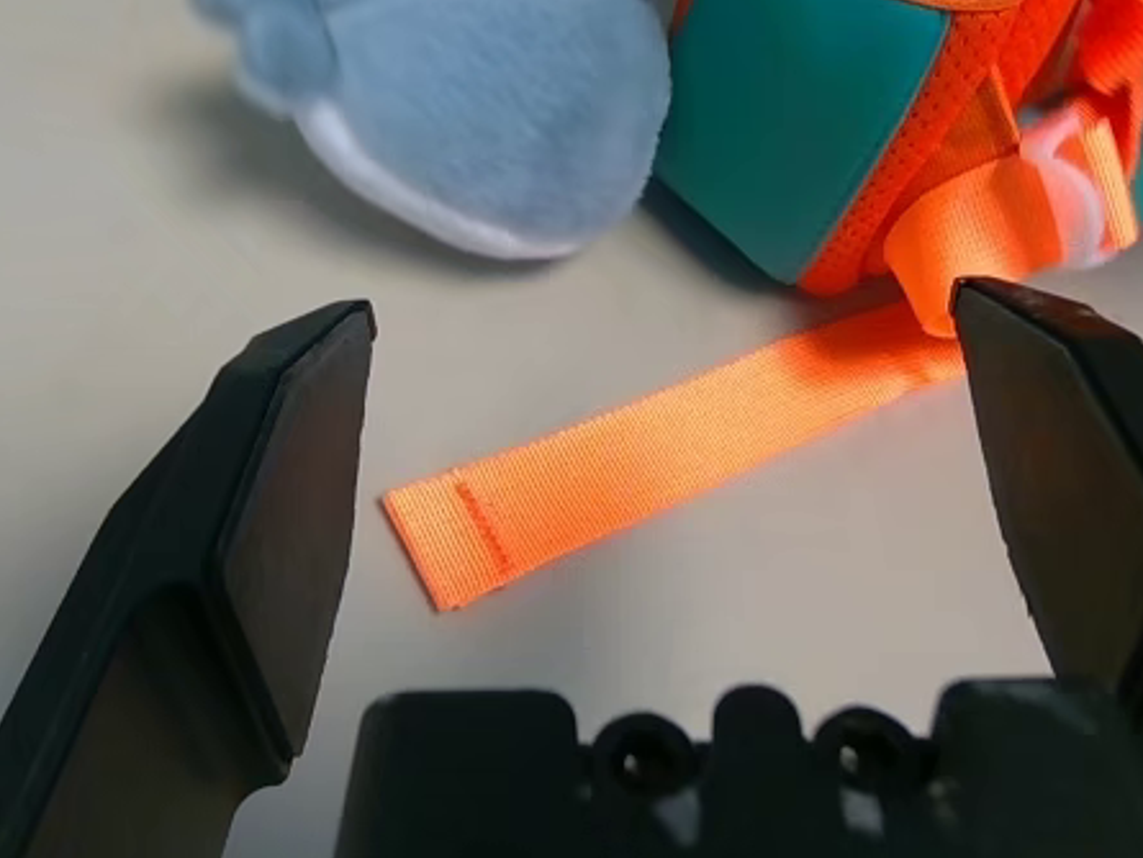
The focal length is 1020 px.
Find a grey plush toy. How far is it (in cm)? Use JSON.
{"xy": [463, 52], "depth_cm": 21.7}
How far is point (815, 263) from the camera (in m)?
0.246
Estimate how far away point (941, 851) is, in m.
0.057
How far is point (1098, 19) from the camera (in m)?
0.215
